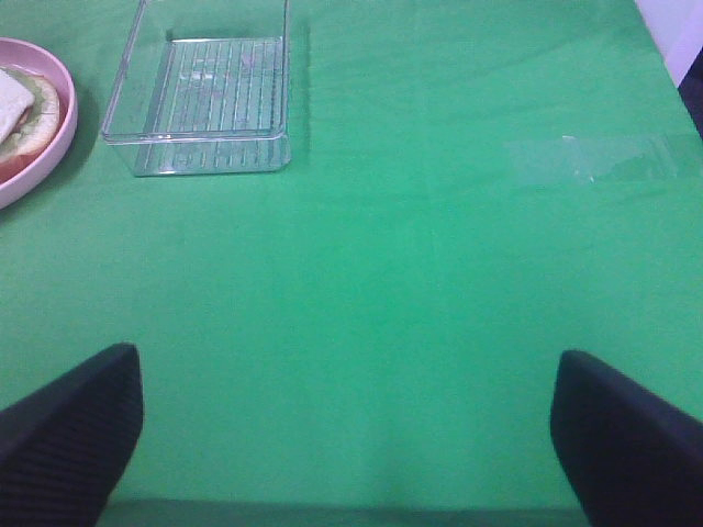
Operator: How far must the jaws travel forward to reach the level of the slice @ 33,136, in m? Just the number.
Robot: 0.333
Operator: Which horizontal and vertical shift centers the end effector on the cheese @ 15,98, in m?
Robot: 0.261 left, 0.023 up
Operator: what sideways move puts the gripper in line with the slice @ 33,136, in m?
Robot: 0.238 left
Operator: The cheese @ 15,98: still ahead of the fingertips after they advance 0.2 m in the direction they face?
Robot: Yep
